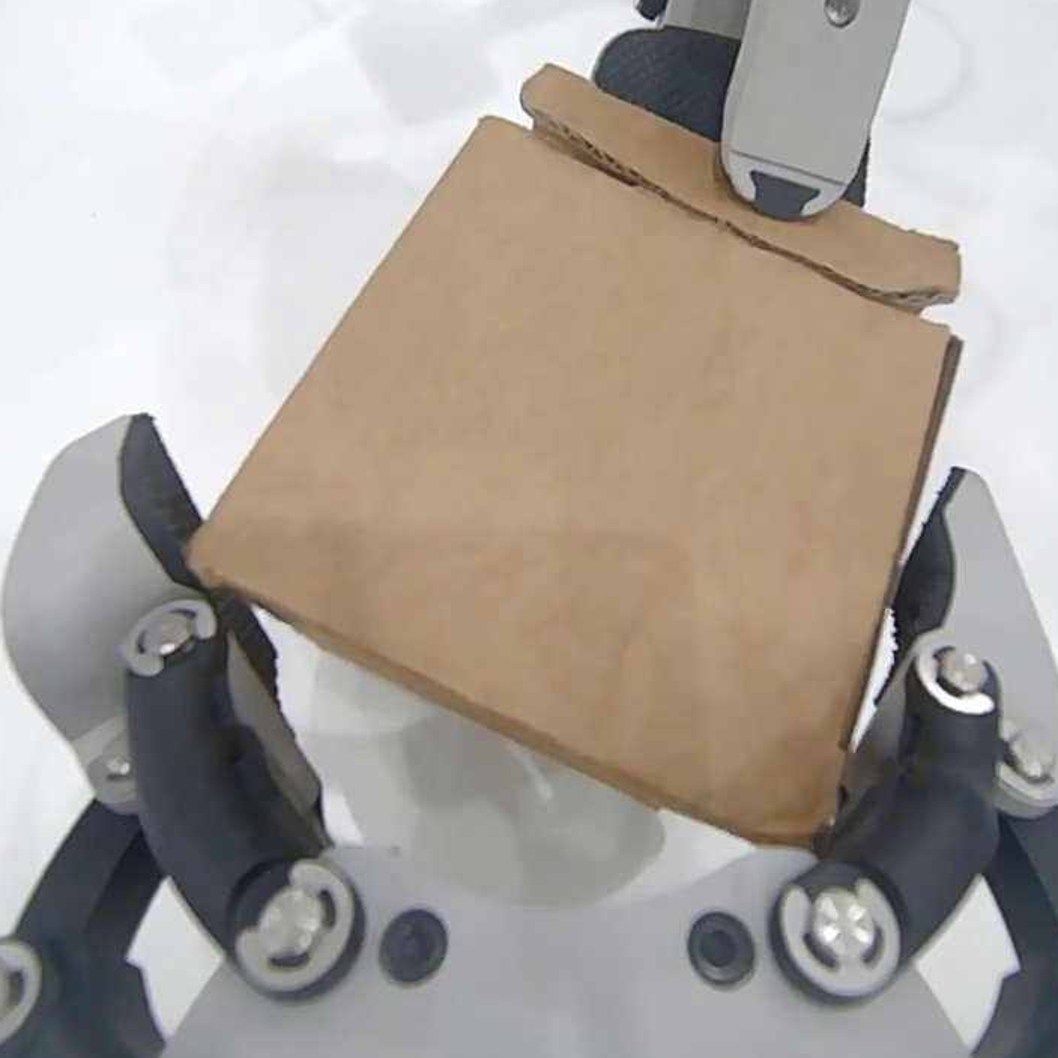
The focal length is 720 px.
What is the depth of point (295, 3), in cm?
22.7
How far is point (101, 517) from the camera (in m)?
0.08
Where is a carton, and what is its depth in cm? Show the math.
Location: (591, 495)
Endpoints: (343, 318), (898, 567)
Size in the image = √((898 - 343)² + (567 - 318)²) = 608 px
True size ≈ 8.3 cm
Distance = focal length · true size / size in the image = 720 · 8.3 / 608 = 9.8 cm
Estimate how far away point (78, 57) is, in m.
0.21
